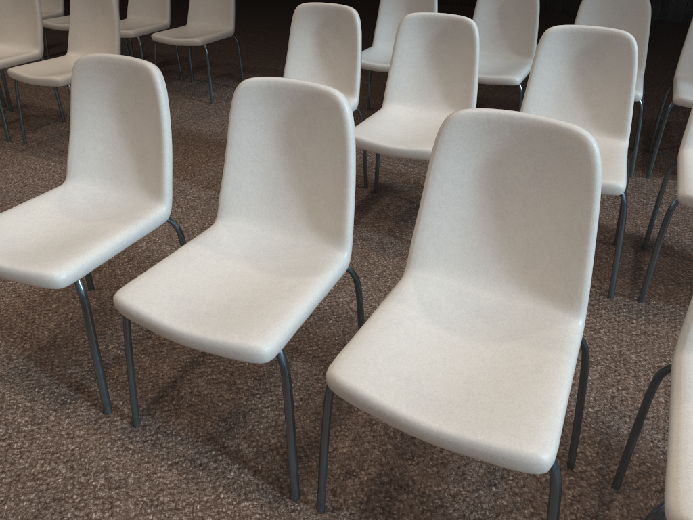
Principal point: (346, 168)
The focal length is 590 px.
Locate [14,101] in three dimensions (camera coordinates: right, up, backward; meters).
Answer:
(-2.44, 0.49, -4.36)

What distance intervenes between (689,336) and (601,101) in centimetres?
135

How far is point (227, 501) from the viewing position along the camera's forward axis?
4.71 ft

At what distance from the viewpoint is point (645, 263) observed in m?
2.41

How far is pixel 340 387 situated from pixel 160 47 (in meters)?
5.49

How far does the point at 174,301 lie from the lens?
4.61 feet

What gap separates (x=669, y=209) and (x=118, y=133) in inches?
73.2

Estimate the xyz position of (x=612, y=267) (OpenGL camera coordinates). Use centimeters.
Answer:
(97, -36, -216)

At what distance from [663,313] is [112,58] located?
6.76 ft

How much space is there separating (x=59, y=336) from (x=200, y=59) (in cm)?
397

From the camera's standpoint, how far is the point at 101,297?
218 centimetres

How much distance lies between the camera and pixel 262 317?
1.33 m

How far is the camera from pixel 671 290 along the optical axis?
2.24 m

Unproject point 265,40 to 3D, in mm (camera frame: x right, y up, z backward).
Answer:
(-870, 1370, -6383)

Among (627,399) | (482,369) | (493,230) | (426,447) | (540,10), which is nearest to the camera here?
(482,369)

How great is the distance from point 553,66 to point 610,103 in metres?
0.27

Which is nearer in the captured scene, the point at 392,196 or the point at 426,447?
the point at 426,447

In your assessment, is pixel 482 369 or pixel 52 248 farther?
pixel 52 248

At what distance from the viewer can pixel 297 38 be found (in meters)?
2.95

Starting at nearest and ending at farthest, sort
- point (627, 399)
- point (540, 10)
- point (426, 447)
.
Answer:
point (426, 447) → point (627, 399) → point (540, 10)

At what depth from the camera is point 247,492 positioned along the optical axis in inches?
57.4

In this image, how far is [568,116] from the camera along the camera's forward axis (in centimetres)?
245

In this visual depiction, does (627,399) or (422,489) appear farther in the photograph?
(627,399)
